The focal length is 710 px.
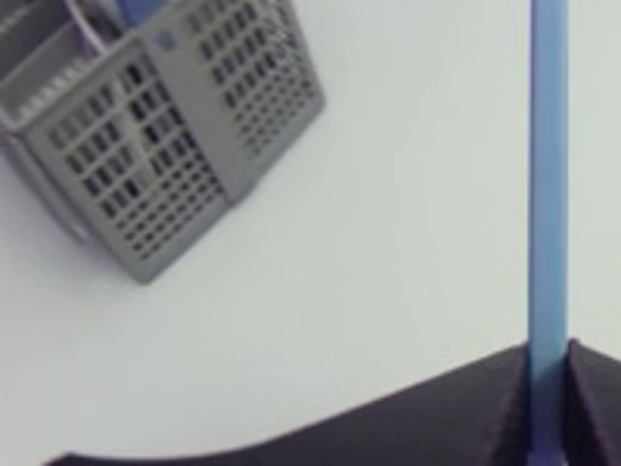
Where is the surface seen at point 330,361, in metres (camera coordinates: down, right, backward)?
(0.054, 0.007, -0.299)

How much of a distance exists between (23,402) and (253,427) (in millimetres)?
136

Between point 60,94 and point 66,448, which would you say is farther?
point 66,448

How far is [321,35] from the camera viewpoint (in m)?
0.43

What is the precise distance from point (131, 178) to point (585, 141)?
0.711ft

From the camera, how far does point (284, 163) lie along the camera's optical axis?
1.230 ft

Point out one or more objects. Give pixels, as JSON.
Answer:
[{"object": "stick", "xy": [544, 23]}]

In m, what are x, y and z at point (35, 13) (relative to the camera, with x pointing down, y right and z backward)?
(-0.109, -0.155, -0.349)

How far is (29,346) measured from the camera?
36.1 cm

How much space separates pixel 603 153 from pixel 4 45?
31.6 cm

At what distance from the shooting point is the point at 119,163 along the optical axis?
12.22 inches

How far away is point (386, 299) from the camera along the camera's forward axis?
1.009ft

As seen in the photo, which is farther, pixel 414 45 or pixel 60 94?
pixel 414 45

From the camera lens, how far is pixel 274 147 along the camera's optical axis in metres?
0.36

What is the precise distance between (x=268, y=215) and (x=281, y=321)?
0.06 meters

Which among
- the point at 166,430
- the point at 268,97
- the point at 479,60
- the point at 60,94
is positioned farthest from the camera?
the point at 479,60

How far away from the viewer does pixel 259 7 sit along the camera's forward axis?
0.32 metres

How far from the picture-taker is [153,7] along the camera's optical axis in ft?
0.90
